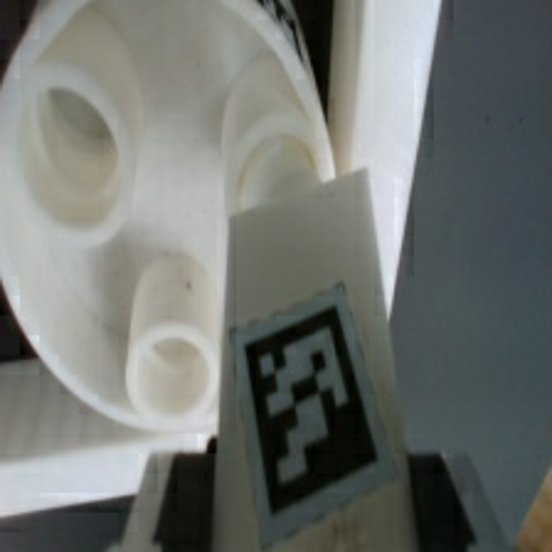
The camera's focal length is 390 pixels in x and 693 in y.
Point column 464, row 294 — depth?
About 19.1 cm

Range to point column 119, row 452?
About 15.3 cm

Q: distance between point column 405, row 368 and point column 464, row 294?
About 3.6 cm

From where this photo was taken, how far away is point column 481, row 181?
About 16.5 cm

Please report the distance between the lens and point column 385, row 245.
About 13.1 cm

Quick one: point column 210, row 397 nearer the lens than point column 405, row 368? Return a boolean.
True

